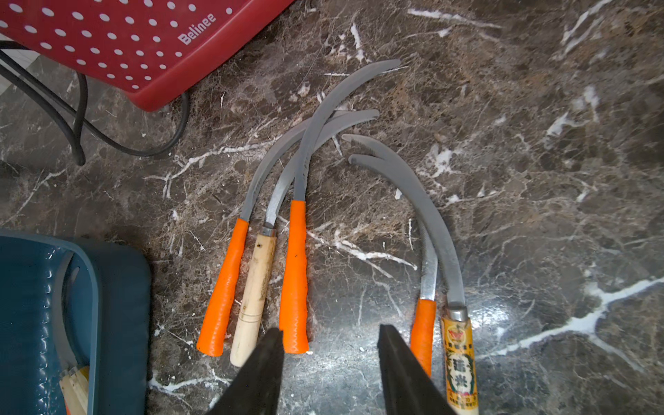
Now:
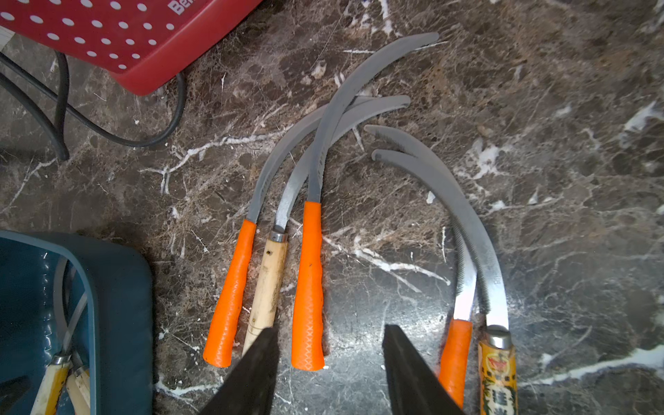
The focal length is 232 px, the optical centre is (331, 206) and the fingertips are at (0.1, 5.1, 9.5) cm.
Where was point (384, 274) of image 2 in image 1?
[361, 262]
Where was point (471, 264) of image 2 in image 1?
[433, 250]
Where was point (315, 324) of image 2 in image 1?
[300, 312]
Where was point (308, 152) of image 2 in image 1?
[294, 158]
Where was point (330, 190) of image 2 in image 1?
[313, 190]
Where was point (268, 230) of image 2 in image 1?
[259, 228]
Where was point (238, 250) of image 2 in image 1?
[232, 247]
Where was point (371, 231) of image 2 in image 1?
[349, 225]
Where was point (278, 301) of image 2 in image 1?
[267, 292]
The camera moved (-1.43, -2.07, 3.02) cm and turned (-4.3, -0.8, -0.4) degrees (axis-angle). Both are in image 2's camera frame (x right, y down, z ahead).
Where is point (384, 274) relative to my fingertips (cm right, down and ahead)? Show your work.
In image 1: (361, 262)
Lens distortion: small
With the camera's turn undone = (361, 262) rotated by (4.3, 0.8, 0.4) degrees = (363, 244)
Parallax in y = 244 - 274 = -30 px
Pixels from centre = 244 - 206 = 38 px
Depth = (focal length * move down - pixels from centre * move ahead) / parallax = (232 * (-2.07) - 38 * 3.02) / (-30) = (-480.24 - 114.76) / (-30) = -595 / (-30) = 19.8 cm
Right of the camera ≈ 4.5 cm
Down from the camera ≈ 5.4 cm
Offset = (right, down, depth) - fingertips = (4.5, 5.4, 19.8) - (0.1, 5.1, 9.5) = (4.4, 0.3, 10.3) cm
Between the fingers? no
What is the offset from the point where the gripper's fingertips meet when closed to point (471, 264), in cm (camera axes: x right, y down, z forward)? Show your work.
In image 1: (433, 250)
Lens distortion: small
With the camera's turn undone = (433, 250) rotated by (4.3, 0.8, 0.4) degrees = (435, 233)
Parallax in x = 435 - 471 = -36 px
Pixels from centre = 435 - 331 = 104 px
Depth = (focal length * move right - pixels from centre * move ahead) / parallax = (232 * (-1.43) - 104 * 3.02) / (-36) = (-331.76 - 314.08) / (-36) = -645.84 / (-36) = 17.9 cm
Right of the camera ≈ 10.8 cm
Down from the camera ≈ 4.2 cm
Offset = (right, down, depth) - fingertips = (10.8, 4.2, 17.9) - (0.1, 5.1, 9.5) = (10.7, -0.9, 8.4) cm
Between the fingers? no
